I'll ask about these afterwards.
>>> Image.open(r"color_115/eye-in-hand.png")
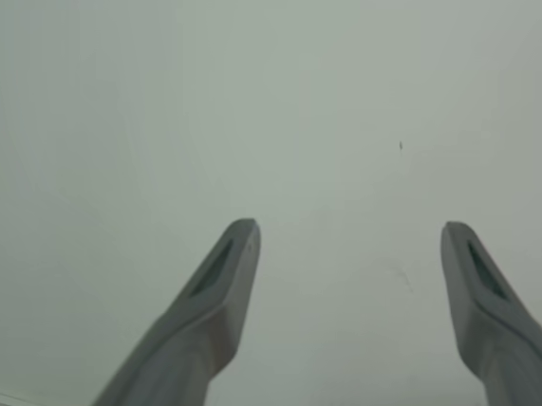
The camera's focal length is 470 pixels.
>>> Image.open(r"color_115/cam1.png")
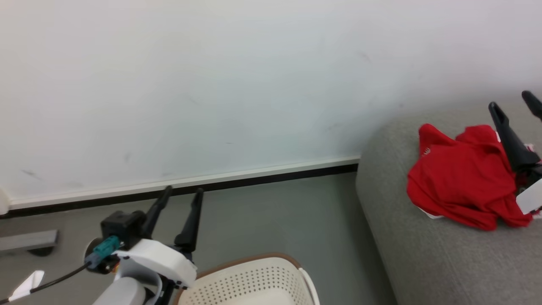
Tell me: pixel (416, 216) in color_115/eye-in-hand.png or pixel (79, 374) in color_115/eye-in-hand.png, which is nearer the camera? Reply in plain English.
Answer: The nearer to the camera, of pixel (416, 216) in color_115/eye-in-hand.png and pixel (79, 374) in color_115/eye-in-hand.png, is pixel (416, 216) in color_115/eye-in-hand.png.
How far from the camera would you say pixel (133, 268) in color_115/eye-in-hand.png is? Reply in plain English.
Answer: Pixel (133, 268) in color_115/eye-in-hand.png sits 687 millimetres from the camera.
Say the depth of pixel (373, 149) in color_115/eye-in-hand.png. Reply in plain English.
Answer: Along the camera's viewing axis, pixel (373, 149) in color_115/eye-in-hand.png is 519 millimetres out.
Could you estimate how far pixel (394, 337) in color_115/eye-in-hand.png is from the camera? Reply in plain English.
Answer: From the lens, pixel (394, 337) in color_115/eye-in-hand.png is about 583 millimetres away.
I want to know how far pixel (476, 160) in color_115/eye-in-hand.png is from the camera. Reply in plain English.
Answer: Pixel (476, 160) in color_115/eye-in-hand.png has a depth from the camera of 481 millimetres.
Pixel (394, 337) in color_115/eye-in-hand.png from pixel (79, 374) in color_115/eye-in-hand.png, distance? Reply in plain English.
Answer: A string stretched from pixel (394, 337) in color_115/eye-in-hand.png to pixel (79, 374) in color_115/eye-in-hand.png would measure 512 millimetres.
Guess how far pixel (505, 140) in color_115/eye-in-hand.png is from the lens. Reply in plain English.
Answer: The camera sees pixel (505, 140) in color_115/eye-in-hand.png at a depth of 464 millimetres.
